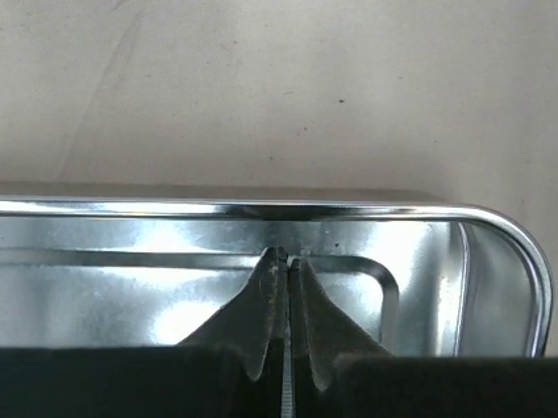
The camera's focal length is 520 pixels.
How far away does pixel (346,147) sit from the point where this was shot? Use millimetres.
I'd say 171 millimetres.
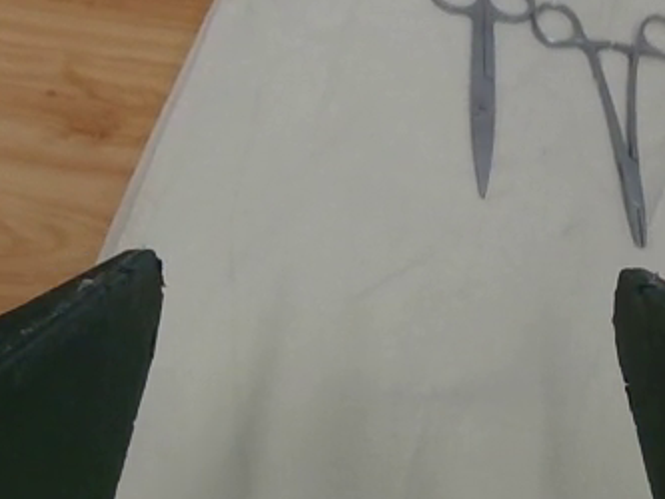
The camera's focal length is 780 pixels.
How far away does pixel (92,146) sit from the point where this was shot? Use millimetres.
I'd say 320 millimetres.
